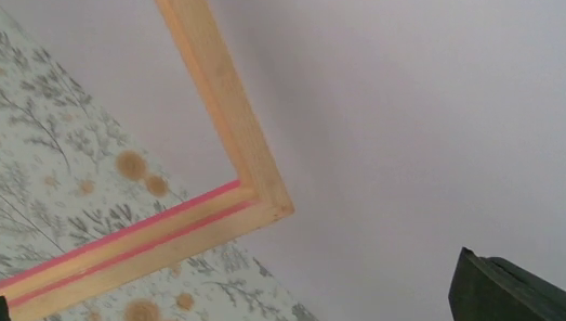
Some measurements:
I need to know which of pixel 347,187 and pixel 135,140 is farther from the camera.
pixel 135,140
Tell me the distance from the viewpoint to pixel 278,295. Don't use digits.
sixty centimetres
How do pixel 187,140 and pixel 232,122 compare, which is closer to the camera?
pixel 232,122
So how far away from us is pixel 77,73 in this picture? Don't use digits.
fifty-six centimetres
How far does pixel 130,157 lie from the point of view of this shot? Don't use digits.
fifty-six centimetres
